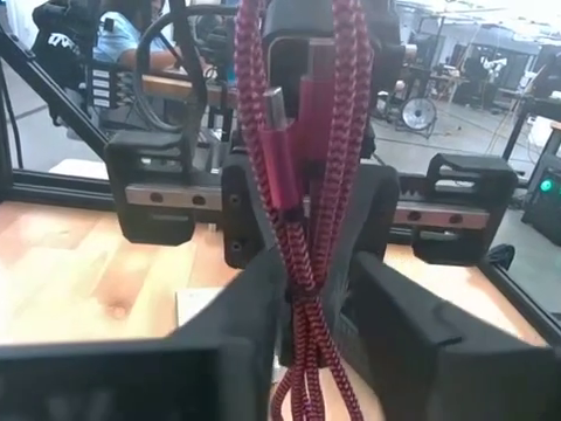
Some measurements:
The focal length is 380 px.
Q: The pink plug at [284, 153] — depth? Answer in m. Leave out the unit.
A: 0.09
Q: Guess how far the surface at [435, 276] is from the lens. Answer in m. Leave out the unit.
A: 0.55
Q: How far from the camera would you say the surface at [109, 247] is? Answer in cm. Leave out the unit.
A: 48
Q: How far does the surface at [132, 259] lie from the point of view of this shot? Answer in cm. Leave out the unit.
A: 47
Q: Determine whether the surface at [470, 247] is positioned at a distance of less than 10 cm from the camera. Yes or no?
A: No.
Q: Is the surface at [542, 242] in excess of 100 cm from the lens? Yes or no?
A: Yes.
